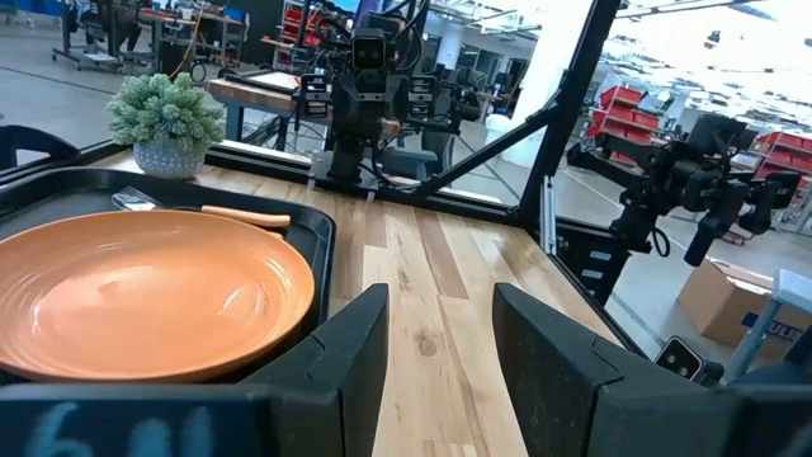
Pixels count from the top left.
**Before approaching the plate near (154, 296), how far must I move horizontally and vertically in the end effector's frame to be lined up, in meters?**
left: 0.238; down: 0.123

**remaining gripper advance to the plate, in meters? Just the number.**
0.225

